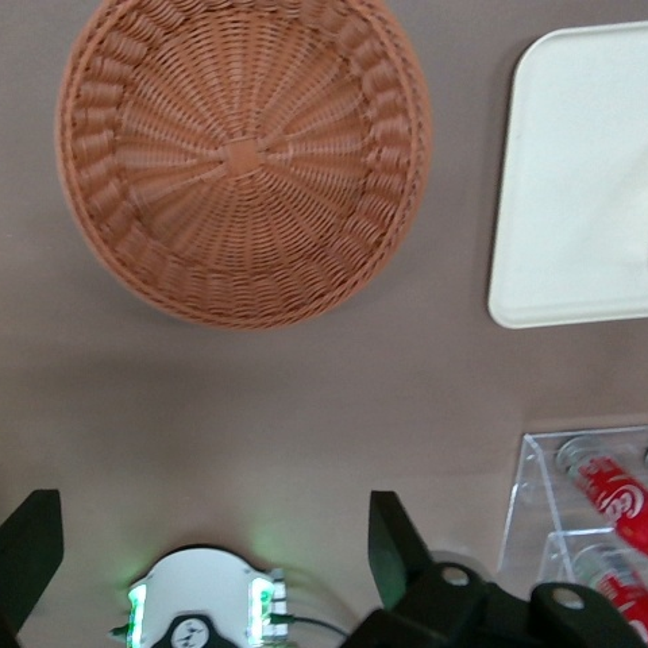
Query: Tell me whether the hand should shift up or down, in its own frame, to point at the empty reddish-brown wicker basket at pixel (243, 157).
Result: Shift up.
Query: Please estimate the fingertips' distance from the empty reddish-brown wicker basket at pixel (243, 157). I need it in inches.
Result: Looks like 13.8 inches.
